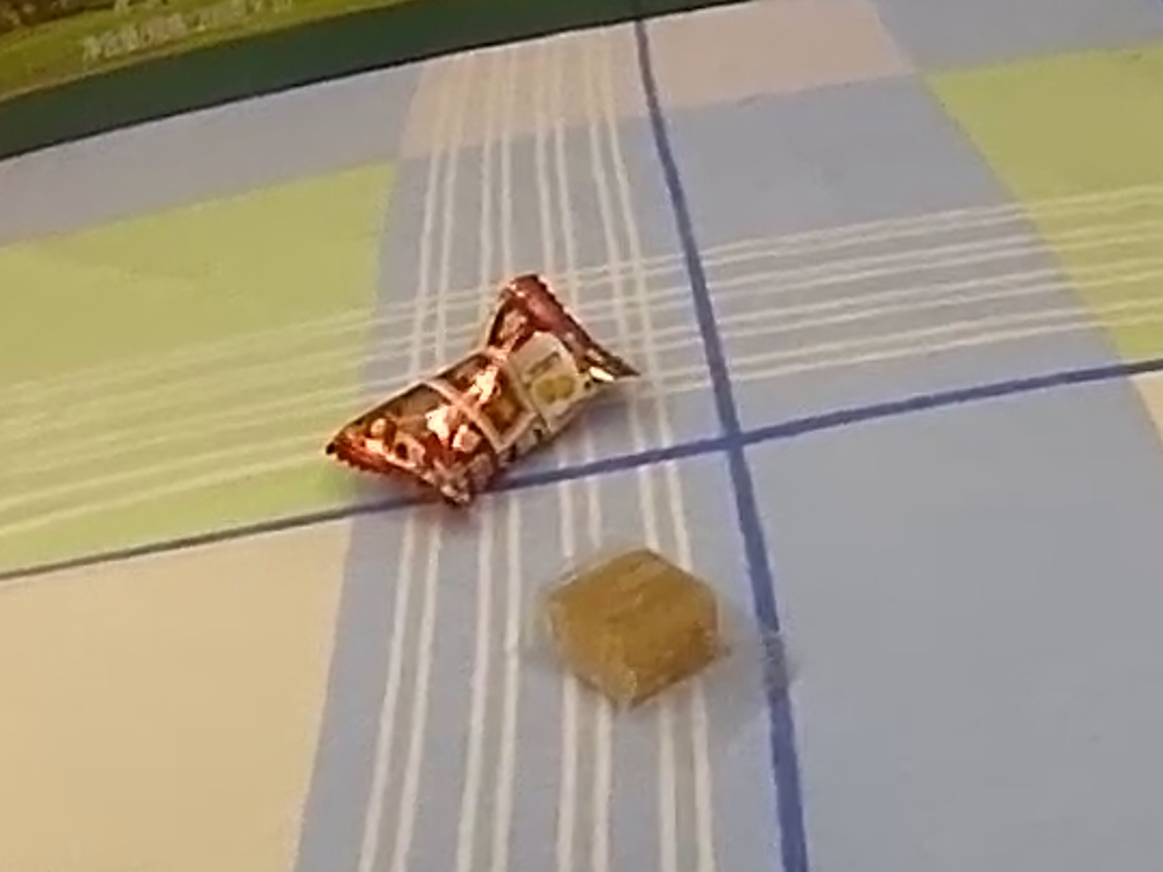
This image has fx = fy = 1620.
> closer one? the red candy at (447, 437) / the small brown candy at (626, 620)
The small brown candy is in front.
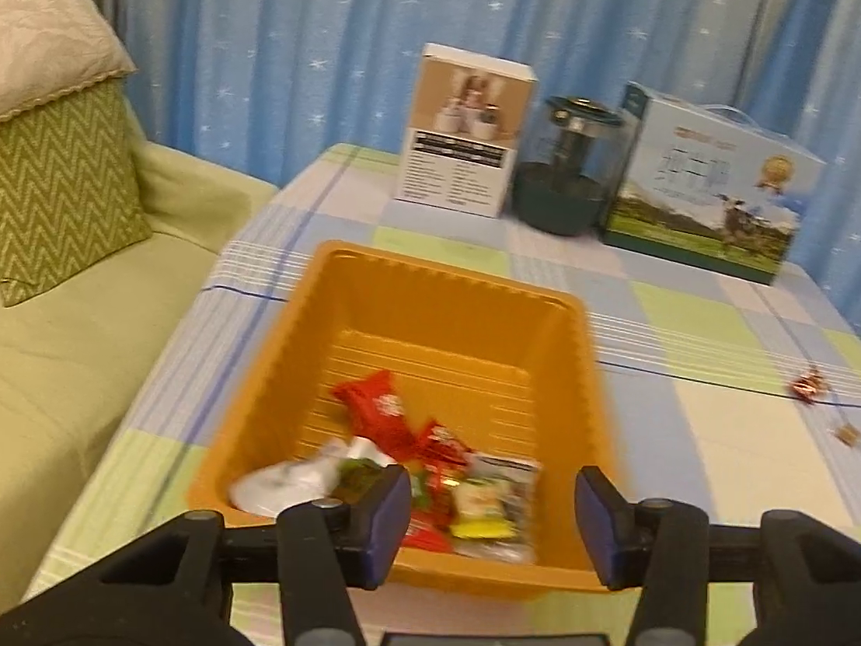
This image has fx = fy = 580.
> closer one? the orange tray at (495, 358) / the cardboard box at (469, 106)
The orange tray is in front.
